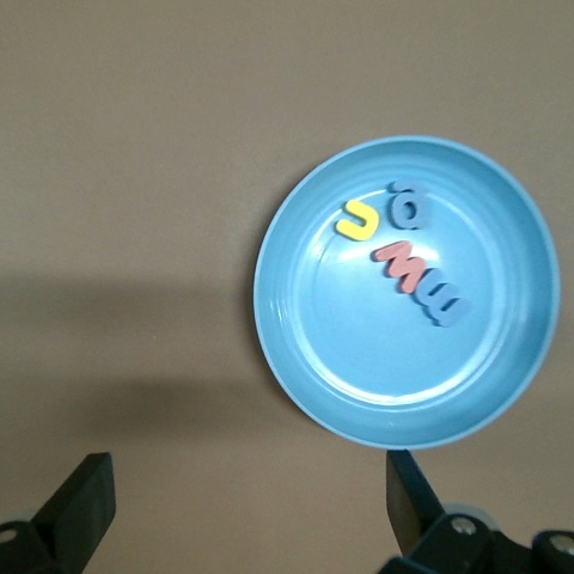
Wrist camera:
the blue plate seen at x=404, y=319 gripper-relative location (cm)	right 9 / up 2 / forward 15
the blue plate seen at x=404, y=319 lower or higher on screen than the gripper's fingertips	higher
